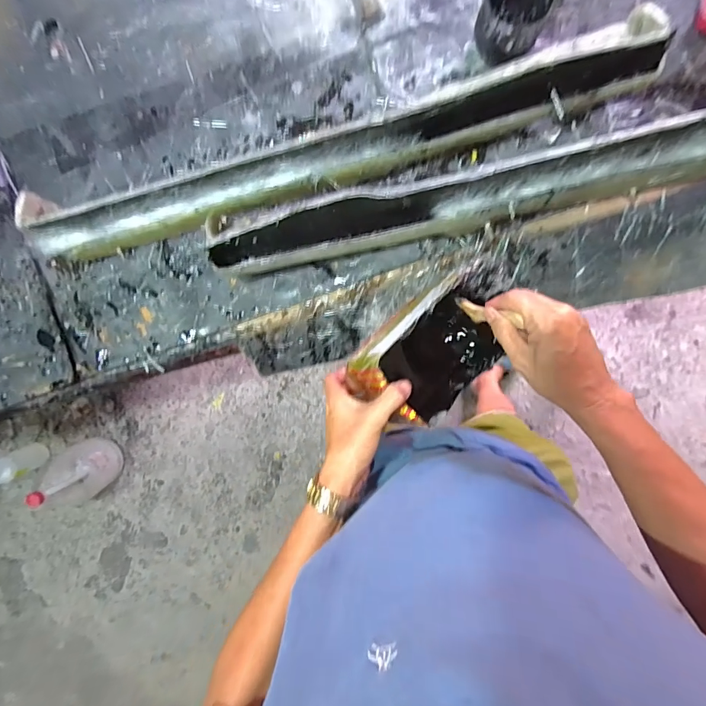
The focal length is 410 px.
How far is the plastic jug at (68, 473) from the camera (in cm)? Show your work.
Edges: (31, 509), (117, 444)
Actual span ≈ 33.7 cm
Span in pixels = √((117 - 31)² + (509 - 444)²) = 108 px
Distance from the camera = focal length × actual span / span in pixels = 410 × 33.7 / 108 = 127.9 cm
